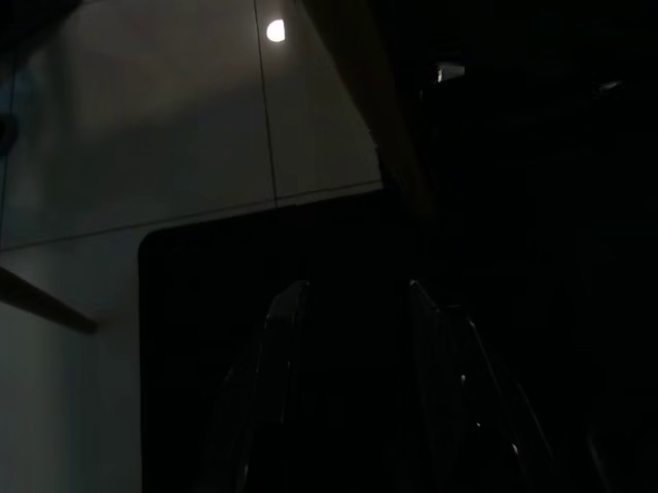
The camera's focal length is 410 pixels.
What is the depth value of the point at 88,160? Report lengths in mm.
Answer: The estimated depth of the point at 88,160 from the camera is 813 mm.
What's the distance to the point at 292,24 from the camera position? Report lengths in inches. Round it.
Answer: Relative to the camera, the point at 292,24 sits at a depth of 32 in.
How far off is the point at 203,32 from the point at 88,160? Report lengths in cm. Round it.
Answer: In the real scene, the point at 88,160 and the point at 203,32 are separated by 34 cm, point to point.
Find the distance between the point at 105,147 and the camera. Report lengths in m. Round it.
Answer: The point at 105,147 has a depth from the camera of 0.81 m.
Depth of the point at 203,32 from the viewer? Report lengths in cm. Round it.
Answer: The z-distance from the camera to the point at 203,32 is 84 cm.
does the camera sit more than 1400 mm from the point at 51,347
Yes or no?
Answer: no
